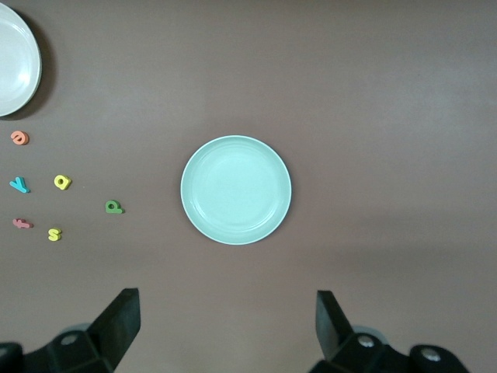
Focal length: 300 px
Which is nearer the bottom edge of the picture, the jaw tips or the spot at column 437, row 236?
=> the jaw tips
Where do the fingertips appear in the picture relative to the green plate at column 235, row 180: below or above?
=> below
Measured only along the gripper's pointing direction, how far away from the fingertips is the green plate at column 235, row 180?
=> 395 mm
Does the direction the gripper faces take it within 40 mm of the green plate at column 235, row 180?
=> yep
